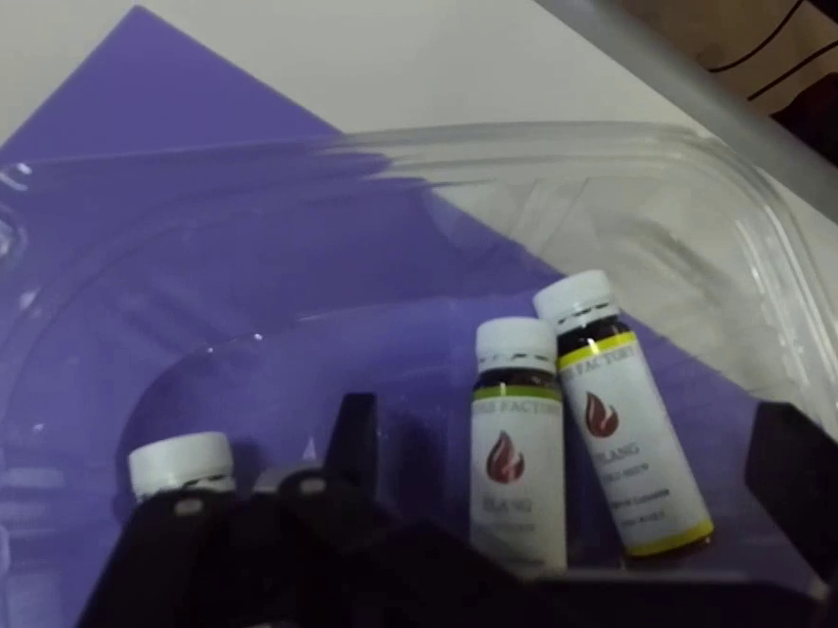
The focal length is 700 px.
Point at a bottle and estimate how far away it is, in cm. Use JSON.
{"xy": [658, 508], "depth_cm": 17.6}
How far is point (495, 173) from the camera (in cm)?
21.9
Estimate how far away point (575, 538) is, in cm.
19.3
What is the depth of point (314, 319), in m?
0.190
